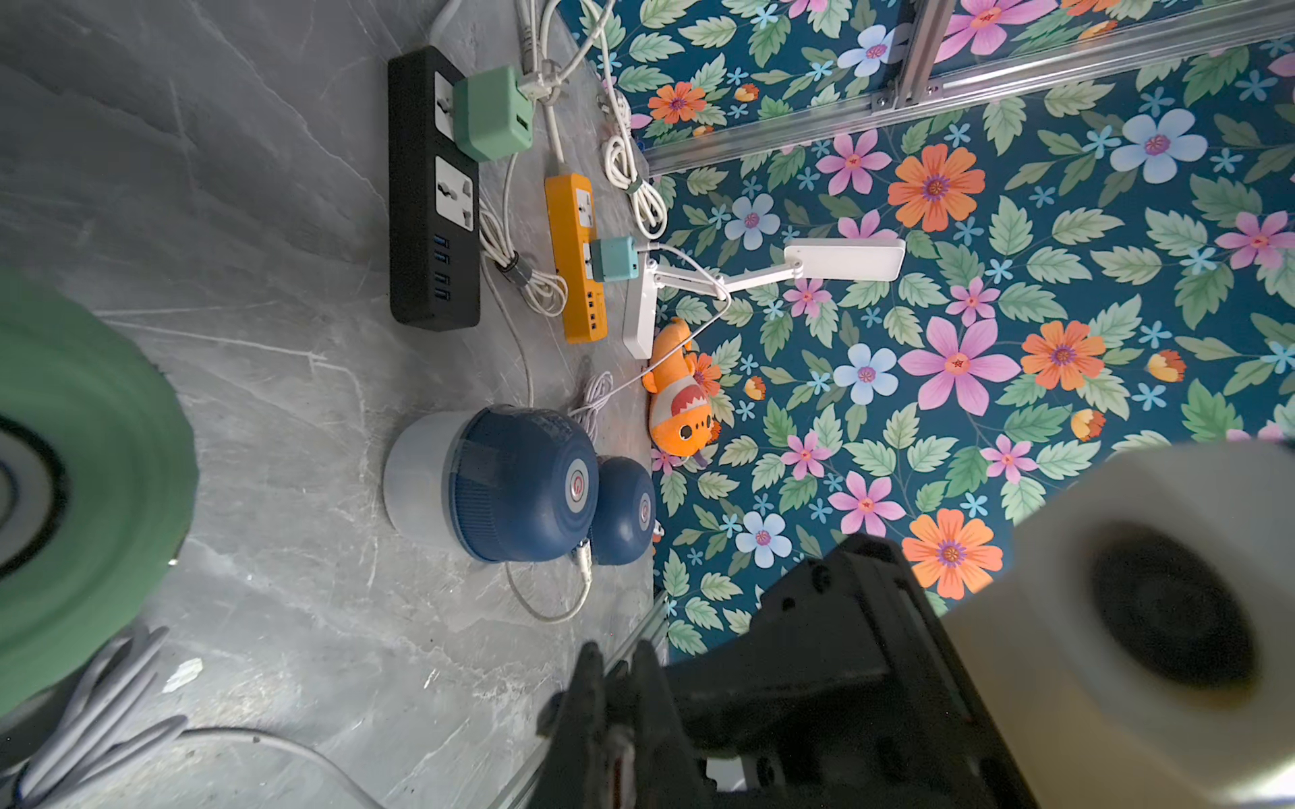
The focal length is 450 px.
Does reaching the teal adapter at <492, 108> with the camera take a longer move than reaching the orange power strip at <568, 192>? no
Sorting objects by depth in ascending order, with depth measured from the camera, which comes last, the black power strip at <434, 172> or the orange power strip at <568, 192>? the orange power strip
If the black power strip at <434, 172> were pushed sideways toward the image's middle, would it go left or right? right
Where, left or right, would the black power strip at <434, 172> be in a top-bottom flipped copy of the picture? left
